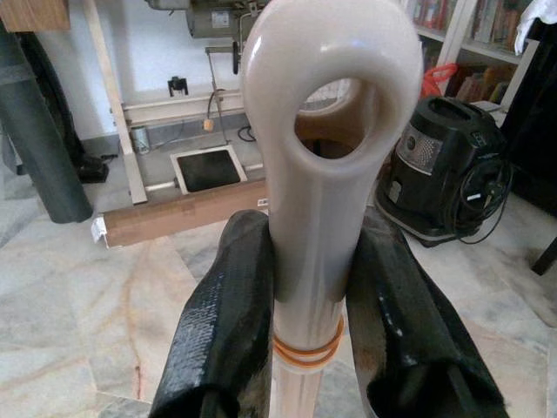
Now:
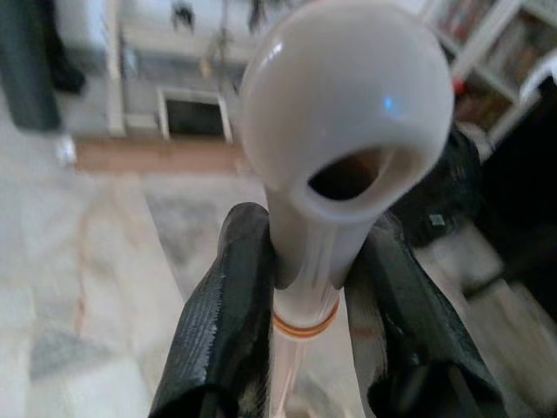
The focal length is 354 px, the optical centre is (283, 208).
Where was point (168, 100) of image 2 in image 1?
[181, 162]
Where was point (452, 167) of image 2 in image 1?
[469, 136]
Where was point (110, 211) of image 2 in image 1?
[148, 274]
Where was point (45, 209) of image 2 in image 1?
[90, 287]
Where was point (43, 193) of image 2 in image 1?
[86, 274]
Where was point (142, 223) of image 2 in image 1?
[180, 278]
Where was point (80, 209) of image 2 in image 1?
[121, 279]
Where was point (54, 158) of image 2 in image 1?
[92, 241]
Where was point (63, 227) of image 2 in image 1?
[108, 300]
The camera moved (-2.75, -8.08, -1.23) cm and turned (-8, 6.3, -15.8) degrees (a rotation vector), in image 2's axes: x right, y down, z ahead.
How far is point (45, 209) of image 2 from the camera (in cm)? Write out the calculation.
Same point in image 1: (90, 287)
Lens distortion: small
Corrected for the turn = (90, 287) rotated by (8, -6.3, 15.8) degrees = (30, 177)
Disparity in y = 177 - 209 = -32 px
Pixels from centre = 177 - 208 = -31 px
Depth = (focal length * move down - pixels from centre * move ahead) / disparity = (354 * (-8.08) - (-31) * (-1.23)) / (-32) = (-2860.32 - 38.13) / (-32) = -2898.45 / (-32) = 90.6 cm
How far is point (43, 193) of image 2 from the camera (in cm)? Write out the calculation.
Same point in image 1: (86, 274)
Lens distortion: small
Corrected for the turn = (86, 274) rotated by (8, -6.3, 15.8) degrees = (29, 162)
Disparity in y = 162 - 193 = -31 px
Pixels from centre = 162 - 208 = -46 px
Depth = (focal length * move down - pixels from centre * move ahead) / disparity = (354 * (-8.08) - (-46) * (-1.23)) / (-31) = (-2860.32 - 56.58) / (-31) = -2916.9 / (-31) = 94.1 cm
